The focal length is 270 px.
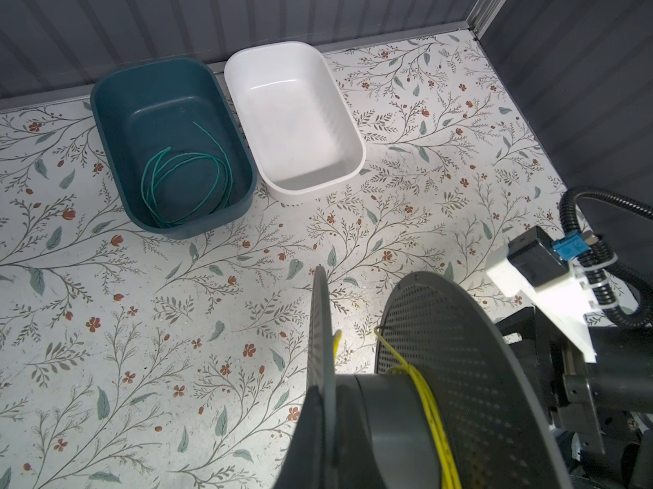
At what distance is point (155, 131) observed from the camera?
43.3 centimetres

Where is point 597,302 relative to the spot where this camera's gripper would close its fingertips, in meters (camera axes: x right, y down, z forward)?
(0.195, -0.012, 0.102)

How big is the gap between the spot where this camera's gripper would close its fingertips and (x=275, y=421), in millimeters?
313

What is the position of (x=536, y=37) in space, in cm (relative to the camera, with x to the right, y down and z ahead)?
(43.8, -40.4, 57.3)

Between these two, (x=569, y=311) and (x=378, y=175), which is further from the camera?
(x=378, y=175)

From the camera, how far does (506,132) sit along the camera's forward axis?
559 mm

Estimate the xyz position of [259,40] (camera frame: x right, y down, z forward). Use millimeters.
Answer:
(-125, -356, 513)

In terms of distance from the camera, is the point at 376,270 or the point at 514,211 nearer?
the point at 376,270

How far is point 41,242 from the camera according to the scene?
0.367 meters

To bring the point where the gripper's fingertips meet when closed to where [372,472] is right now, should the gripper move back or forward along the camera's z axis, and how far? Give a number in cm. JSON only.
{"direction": "back", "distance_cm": 3.4}

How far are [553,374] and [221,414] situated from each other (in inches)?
13.90

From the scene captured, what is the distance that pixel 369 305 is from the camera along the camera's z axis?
41.5cm

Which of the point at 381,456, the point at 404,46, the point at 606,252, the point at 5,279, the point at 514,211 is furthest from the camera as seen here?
the point at 404,46

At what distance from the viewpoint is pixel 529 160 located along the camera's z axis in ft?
1.793

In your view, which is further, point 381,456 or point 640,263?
point 640,263

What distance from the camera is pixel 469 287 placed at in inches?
17.71

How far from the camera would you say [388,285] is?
428mm

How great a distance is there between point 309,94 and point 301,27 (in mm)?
135

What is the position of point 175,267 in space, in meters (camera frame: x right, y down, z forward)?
(-0.211, 0.031, 0.386)

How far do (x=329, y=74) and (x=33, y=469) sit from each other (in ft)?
1.979

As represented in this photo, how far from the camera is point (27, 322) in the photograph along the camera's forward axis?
0.340 m

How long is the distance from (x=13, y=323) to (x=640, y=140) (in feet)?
3.188

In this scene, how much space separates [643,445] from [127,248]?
685 mm

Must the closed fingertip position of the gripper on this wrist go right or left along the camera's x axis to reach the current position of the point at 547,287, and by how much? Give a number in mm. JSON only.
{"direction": "right", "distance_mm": 161}

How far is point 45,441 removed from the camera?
1.023 ft

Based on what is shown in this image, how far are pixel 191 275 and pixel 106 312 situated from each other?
0.109m

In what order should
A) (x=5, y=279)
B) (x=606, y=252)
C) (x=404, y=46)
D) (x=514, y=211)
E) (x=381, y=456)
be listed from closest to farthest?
(x=381, y=456) < (x=606, y=252) < (x=5, y=279) < (x=514, y=211) < (x=404, y=46)
